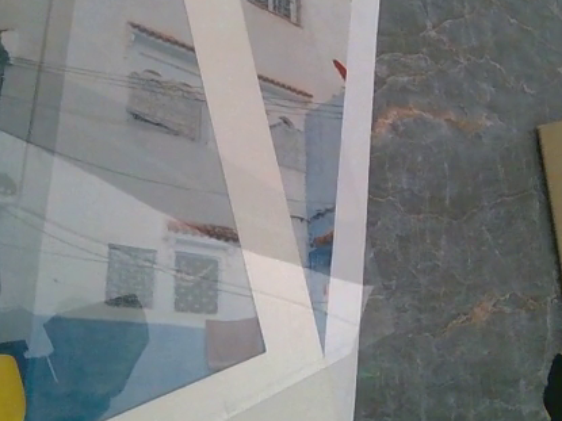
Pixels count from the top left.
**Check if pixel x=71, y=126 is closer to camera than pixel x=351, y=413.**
Yes.

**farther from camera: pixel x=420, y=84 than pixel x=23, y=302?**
Yes.

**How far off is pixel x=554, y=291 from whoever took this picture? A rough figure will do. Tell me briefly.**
Around 0.32 metres.

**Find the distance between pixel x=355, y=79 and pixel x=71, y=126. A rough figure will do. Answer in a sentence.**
I get 0.13 metres.

